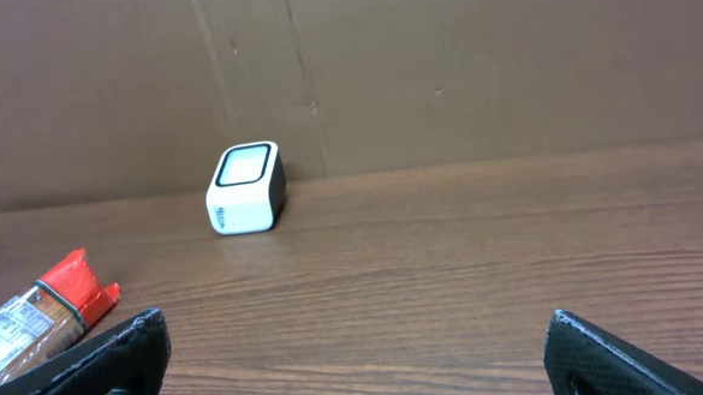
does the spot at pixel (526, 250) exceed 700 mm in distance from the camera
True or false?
false
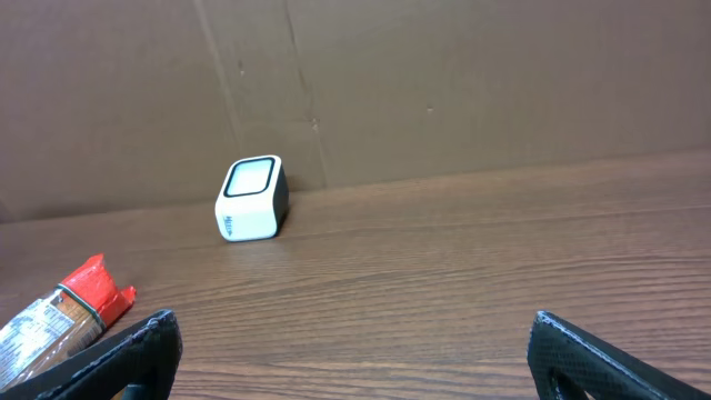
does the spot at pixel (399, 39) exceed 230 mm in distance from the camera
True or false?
true
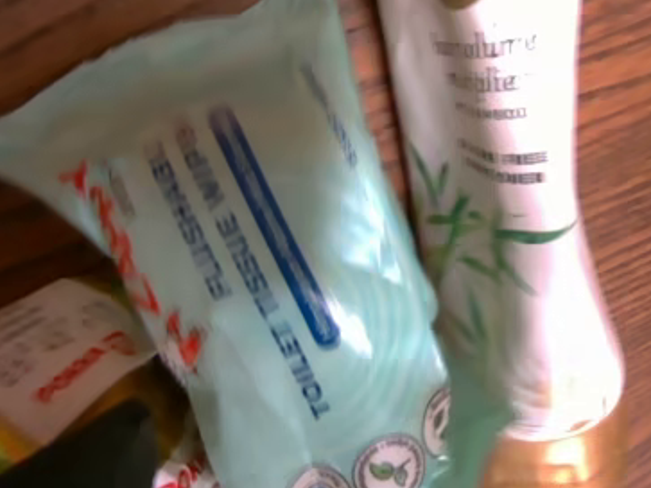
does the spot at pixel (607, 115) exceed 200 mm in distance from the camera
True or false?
false
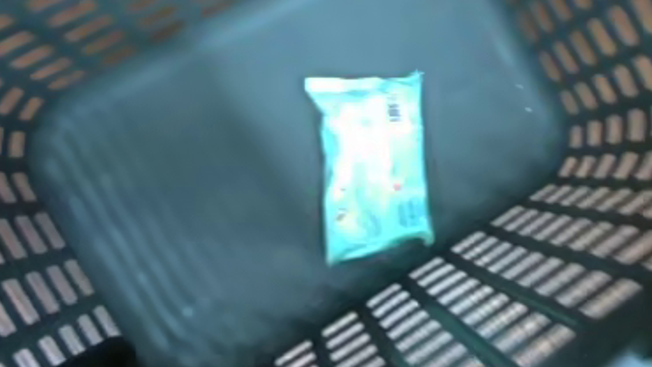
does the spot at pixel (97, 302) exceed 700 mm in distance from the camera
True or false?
false
